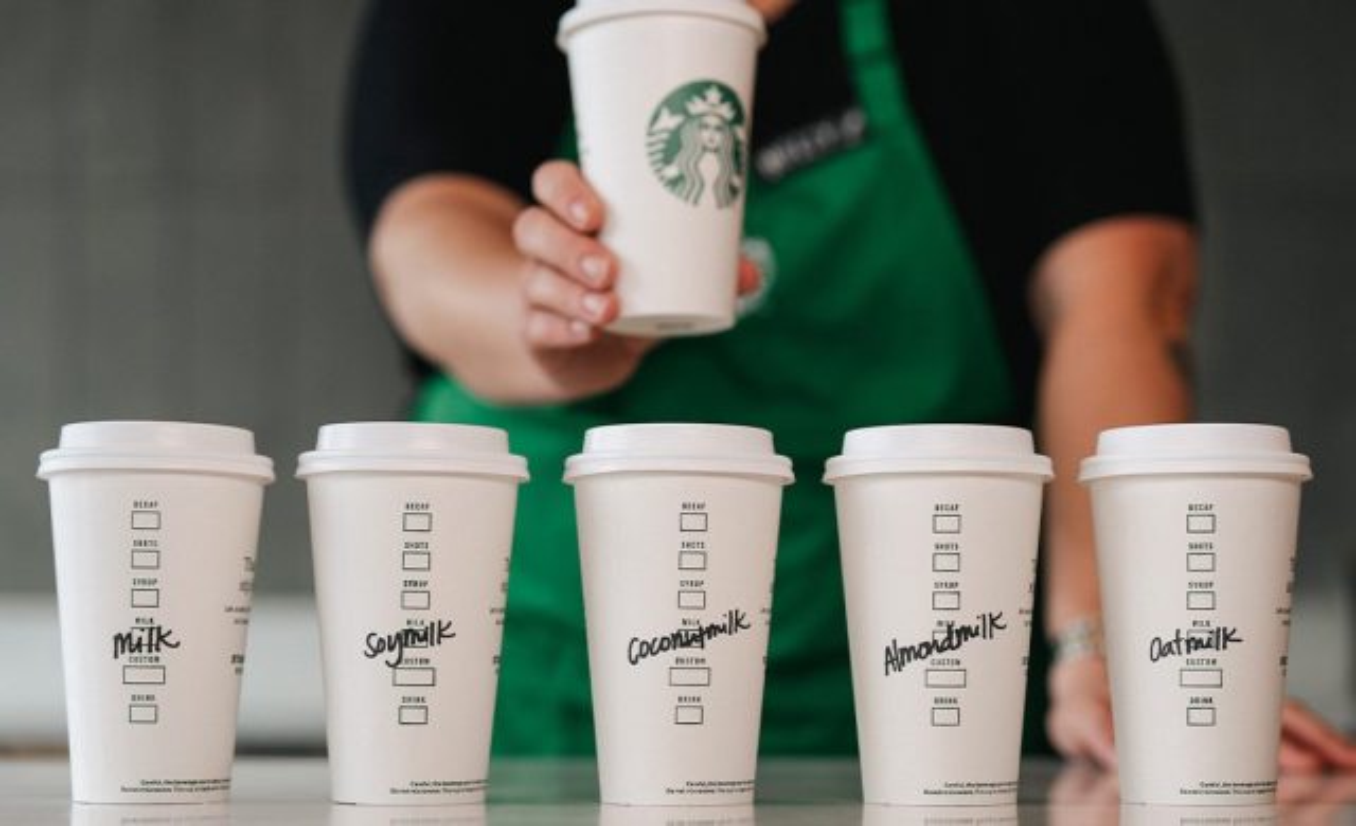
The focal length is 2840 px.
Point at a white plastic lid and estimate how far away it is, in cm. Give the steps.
Pixel: (157, 450)
Edge pixels: (45, 452), (272, 462)
Span in the image = sqrt((272 - 45)^2 + (462 - 452)^2) = 227 px
True span ≈ 9.0 cm
Depth = focal length * true span / span in the image = 2840 * 9.0 / 227 = 112.6 cm
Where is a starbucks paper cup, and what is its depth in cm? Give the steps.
Pixel: (153, 600)
Edge pixels: (149, 799), (157, 422)
Span in the image = sqrt((157 - 149)^2 + (799 - 422)^2) = 377 px
True span ≈ 14.9 cm
Depth = focal length * true span / span in the image = 2840 * 14.9 / 377 = 112.2 cm
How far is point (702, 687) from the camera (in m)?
1.128
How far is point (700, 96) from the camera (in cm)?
127.3
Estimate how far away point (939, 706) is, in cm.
112.7
